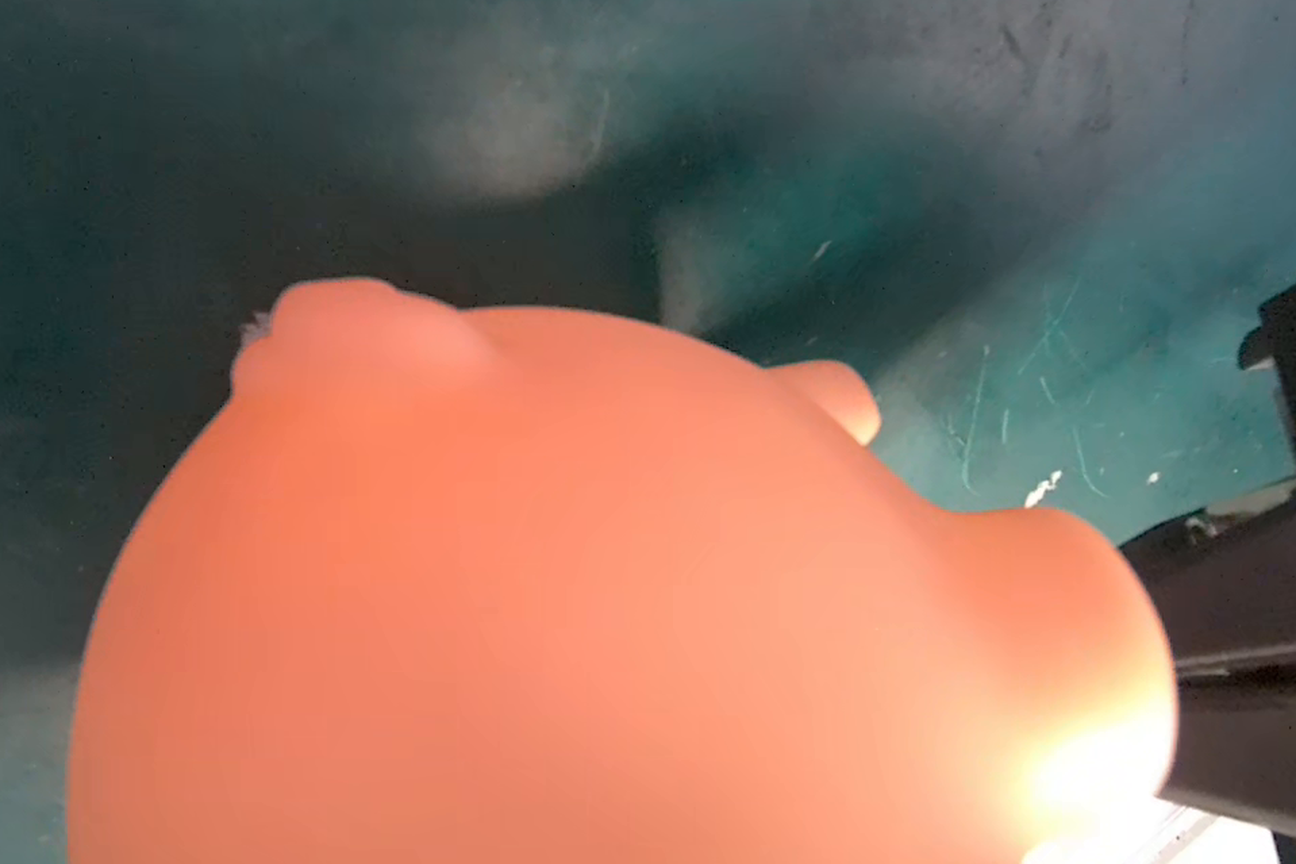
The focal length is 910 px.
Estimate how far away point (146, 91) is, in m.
0.116
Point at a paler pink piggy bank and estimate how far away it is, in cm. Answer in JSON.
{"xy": [584, 734], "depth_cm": 7.5}
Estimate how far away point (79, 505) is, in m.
0.131
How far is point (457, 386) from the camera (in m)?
0.087
